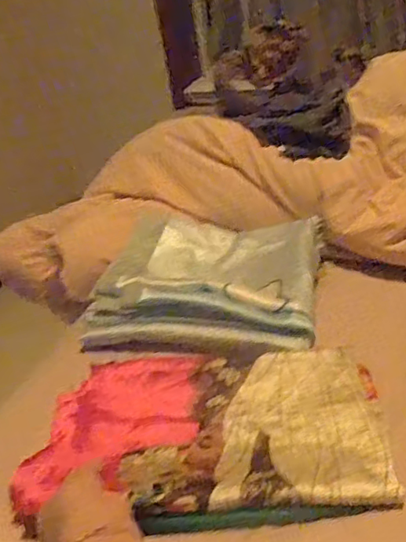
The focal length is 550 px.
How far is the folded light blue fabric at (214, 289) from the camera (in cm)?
79.6
